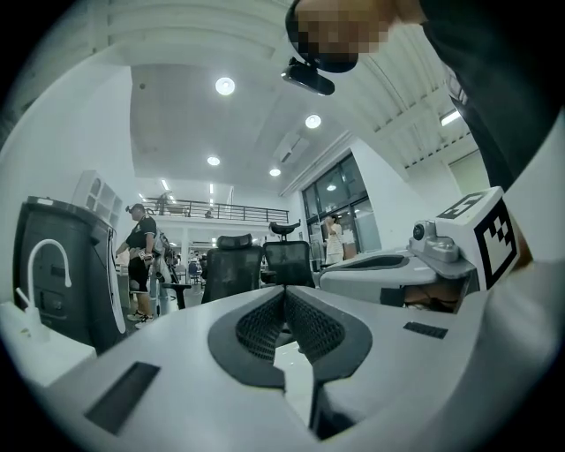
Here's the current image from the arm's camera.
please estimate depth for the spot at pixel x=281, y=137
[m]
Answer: About 4.617 metres.
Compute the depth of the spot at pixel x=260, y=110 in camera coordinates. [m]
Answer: About 3.524 metres.
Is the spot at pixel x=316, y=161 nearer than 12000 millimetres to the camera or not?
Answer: Yes.
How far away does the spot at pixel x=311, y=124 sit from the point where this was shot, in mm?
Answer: About 3841 millimetres.
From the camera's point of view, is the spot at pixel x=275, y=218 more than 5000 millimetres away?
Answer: Yes.
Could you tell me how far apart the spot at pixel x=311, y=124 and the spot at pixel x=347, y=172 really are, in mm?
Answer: About 2279 millimetres.
